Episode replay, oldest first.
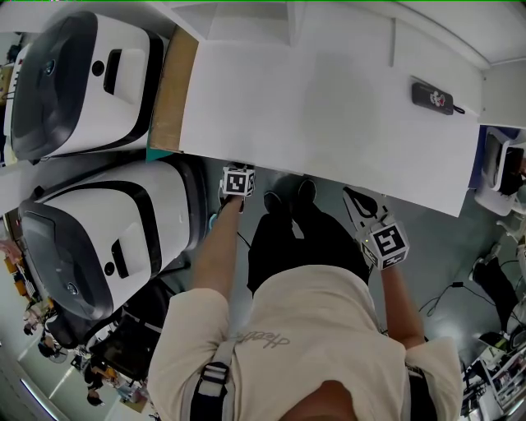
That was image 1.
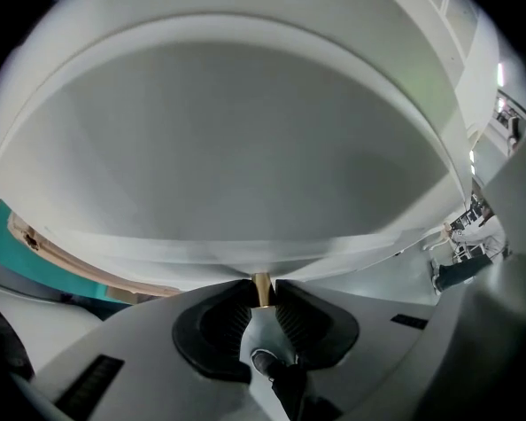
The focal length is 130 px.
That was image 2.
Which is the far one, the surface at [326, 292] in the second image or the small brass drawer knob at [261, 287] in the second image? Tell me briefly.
The small brass drawer knob at [261, 287] in the second image is deeper.
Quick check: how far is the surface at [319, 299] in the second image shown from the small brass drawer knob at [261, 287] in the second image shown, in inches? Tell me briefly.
Somewhere around 1.9 inches.
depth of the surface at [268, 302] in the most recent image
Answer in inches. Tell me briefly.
I'd say 3.9 inches.
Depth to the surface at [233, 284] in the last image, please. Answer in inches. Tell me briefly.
That's 3.6 inches.
